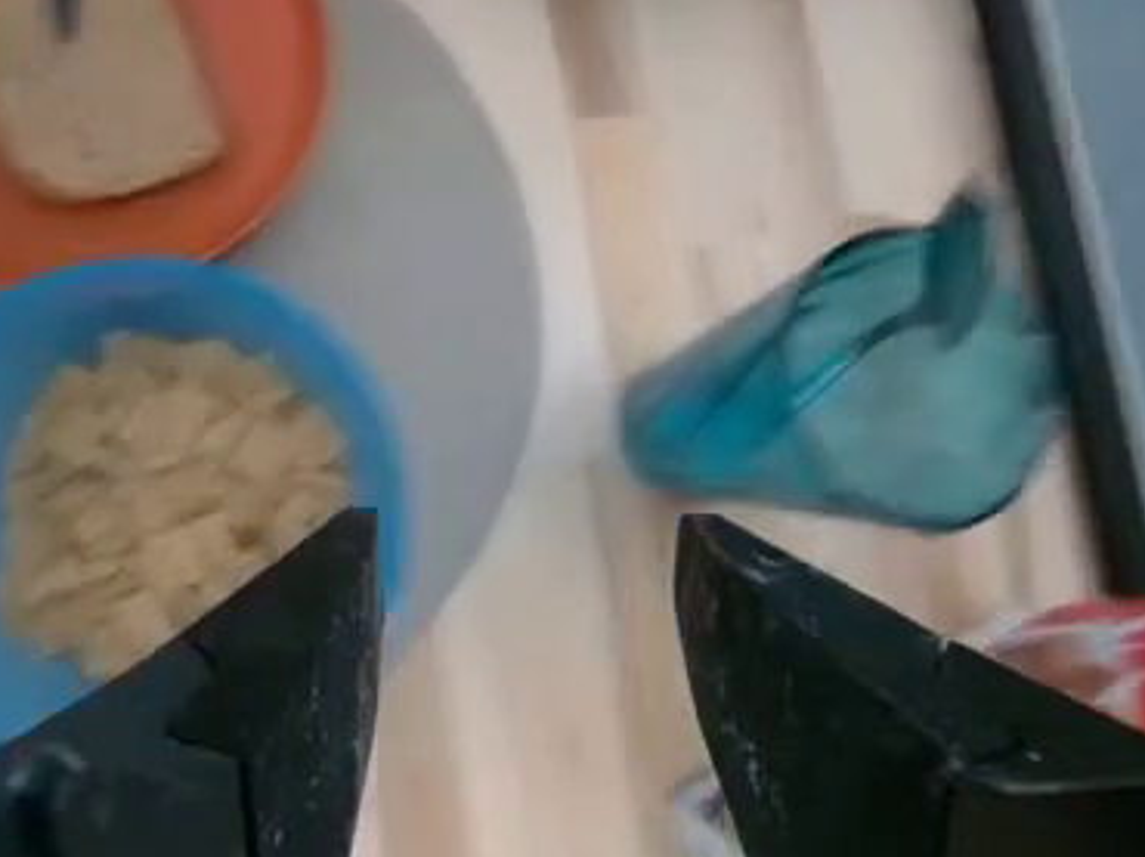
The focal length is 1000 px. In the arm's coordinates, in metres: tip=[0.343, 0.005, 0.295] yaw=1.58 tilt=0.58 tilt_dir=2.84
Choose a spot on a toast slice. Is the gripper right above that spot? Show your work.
Toast slice: pixel (85, 85)
Spot straight below the gripper: (319, 573)
Gap right in the image ≈ -0.099 m
Gap up in the image ≈ 0.185 m
Image right, in the arm's axes = (cos(yaw), sin(yaw)) = (cos(1.58), sin(1.58)) = (-0.009, 1.000)
Image up, in the arm's axes = (-sin(yaw), cos(yaw)) = (-1.000, -0.009)
Move = gap right × image right + gap up × image up = -0.099 × (-0.009, 1.000) + 0.185 × (-1.000, -0.009) = (-0.184, -0.101) m
Goal = tip + move = (0.343, 0.005) + (-0.184, -0.101) = (0.159, -0.096) m
Distance to move = √((-0.184)² + (-0.101)²) = 0.210 m
Lined up (within 0.02 m)? 0.210 ≥ 0.02, so no
